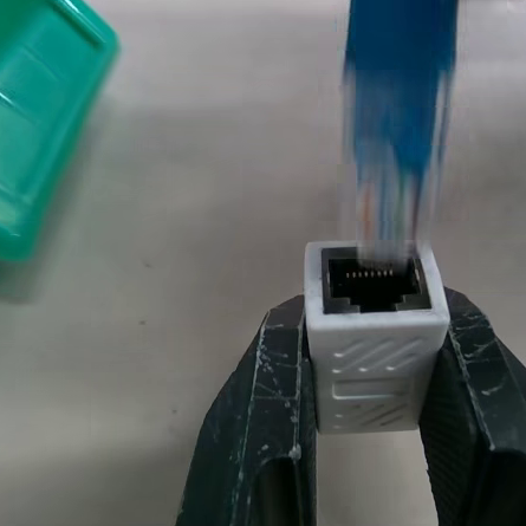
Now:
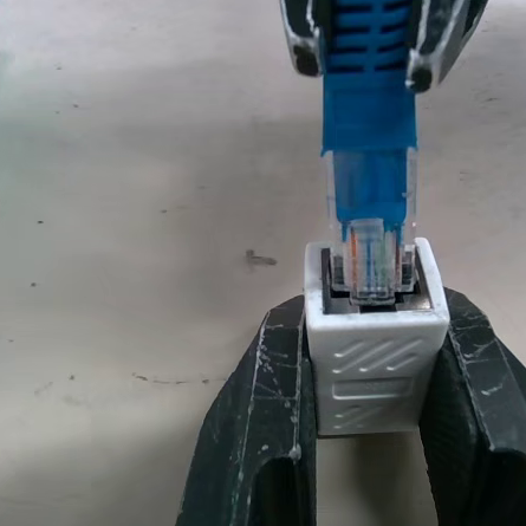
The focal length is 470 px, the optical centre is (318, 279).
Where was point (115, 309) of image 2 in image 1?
[196, 343]
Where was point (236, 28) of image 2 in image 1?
[309, 86]
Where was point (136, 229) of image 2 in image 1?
[216, 271]
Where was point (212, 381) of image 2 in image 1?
hidden
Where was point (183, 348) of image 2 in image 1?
hidden
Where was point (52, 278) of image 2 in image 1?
[142, 309]
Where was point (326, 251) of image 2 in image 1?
on the gripper
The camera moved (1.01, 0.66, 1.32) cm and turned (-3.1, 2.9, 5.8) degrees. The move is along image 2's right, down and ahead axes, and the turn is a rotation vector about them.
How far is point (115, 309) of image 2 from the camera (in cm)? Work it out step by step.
Match in image 1: (196, 343)
Lens distortion: small
Corrected for the turn = (196, 343) rotated by (3.1, -2.9, -5.8) degrees = (177, 331)
Shift in x = 177 - 115 = 62 px
Pixels from centre = 177 - 318 = -141 px
Depth = (focal length · move right - pixels from centre · move ahead) / shift = (470 · 1.01 - (-141) · 1.32) / 62 = (474.7 - (-186.12)) / 62 = 660.82 / 62 = 10.7 cm
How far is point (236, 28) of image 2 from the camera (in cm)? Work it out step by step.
Match in image 1: (309, 86)
Lens distortion: small
Corrected for the turn = (309, 86) rotated by (3.1, -2.9, -5.8) degrees = (263, 58)
Shift in y = 58 - 28 = 30 px
Pixels from centre = 58 - 279 = -221 px
Depth = (focal length · move down - pixels from centre · move ahead) / shift = (470 · 0.66 - (-221) · 1.32) / 30 = (310.2 - (-291.72)) / 30 = 601.92 / 30 = 20.1 cm
